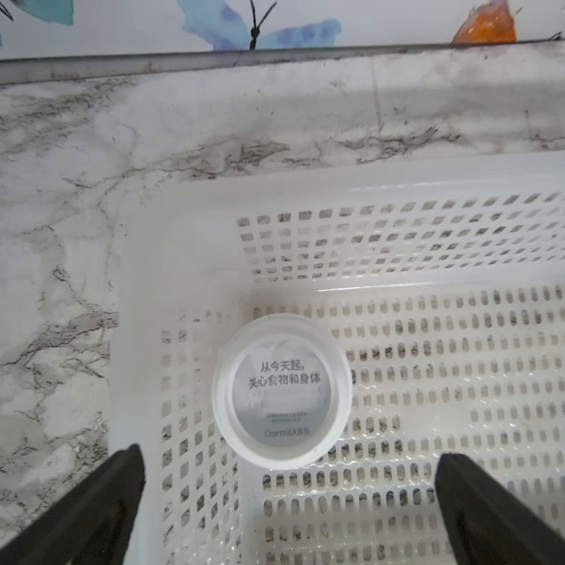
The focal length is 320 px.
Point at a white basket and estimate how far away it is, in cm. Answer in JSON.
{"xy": [520, 289], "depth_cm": 24.0}
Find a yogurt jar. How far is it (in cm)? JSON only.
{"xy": [281, 391], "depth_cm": 15.3}
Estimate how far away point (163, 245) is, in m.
0.141
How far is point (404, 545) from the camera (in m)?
0.218
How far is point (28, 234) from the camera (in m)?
0.248
